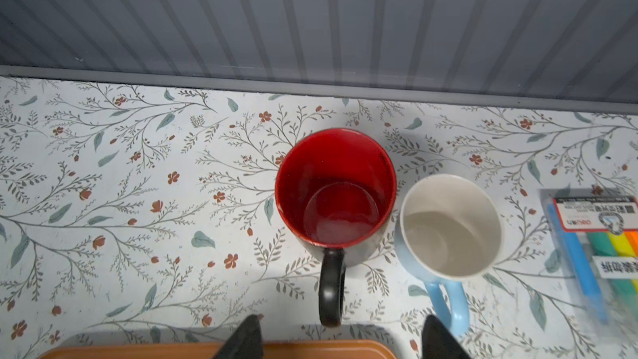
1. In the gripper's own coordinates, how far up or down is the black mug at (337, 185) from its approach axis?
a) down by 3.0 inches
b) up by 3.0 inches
a
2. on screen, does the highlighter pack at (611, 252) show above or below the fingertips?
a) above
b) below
a
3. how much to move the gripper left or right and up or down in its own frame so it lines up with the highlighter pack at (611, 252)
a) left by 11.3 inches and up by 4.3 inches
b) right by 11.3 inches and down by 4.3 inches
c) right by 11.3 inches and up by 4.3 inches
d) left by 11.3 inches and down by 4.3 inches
b
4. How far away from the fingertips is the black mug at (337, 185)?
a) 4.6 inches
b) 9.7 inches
b
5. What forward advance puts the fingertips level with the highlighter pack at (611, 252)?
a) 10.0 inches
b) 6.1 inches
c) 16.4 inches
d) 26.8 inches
b
